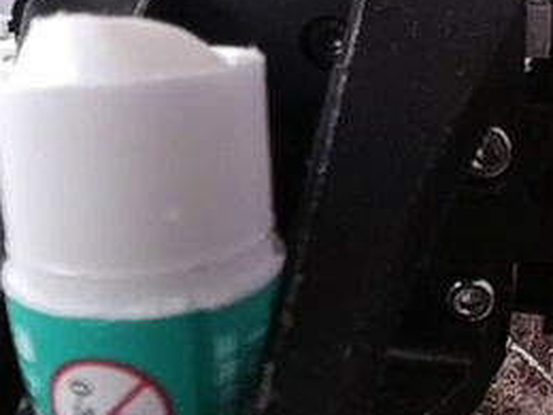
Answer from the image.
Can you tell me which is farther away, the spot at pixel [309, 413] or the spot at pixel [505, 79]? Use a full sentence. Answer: When the spot at pixel [309, 413] and the spot at pixel [505, 79] are compared by camera distance, the farther is the spot at pixel [505, 79].
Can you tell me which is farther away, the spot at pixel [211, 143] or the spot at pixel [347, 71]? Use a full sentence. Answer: When the spot at pixel [211, 143] and the spot at pixel [347, 71] are compared by camera distance, the farther is the spot at pixel [347, 71].
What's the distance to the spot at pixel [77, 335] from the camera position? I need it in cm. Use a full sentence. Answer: From the viewpoint of this photo, the spot at pixel [77, 335] is 5.0 cm away.
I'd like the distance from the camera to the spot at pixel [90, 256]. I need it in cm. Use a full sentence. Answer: The image puts the spot at pixel [90, 256] at a depth of 4.9 cm.
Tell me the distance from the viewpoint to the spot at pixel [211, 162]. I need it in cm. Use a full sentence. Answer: The distance between the lens and the spot at pixel [211, 162] is 5.1 cm.
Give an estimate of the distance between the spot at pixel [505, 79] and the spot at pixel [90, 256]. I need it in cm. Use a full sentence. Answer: The distance from the spot at pixel [505, 79] to the spot at pixel [90, 256] is 5.7 cm.
